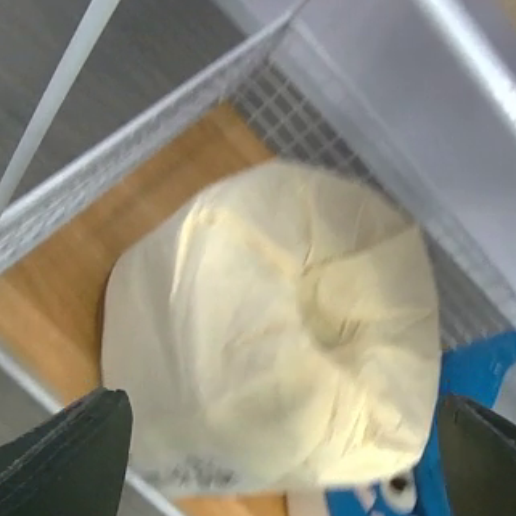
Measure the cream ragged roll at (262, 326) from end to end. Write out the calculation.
Actual span ≈ 13.3 cm
Endpoints: (103, 337), (438, 315)
Span in the image = sqrt((438 - 103)^2 + (337 - 315)^2) = 336 px
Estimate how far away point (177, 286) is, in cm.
19.7
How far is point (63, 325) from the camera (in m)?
0.279
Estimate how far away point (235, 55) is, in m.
0.298
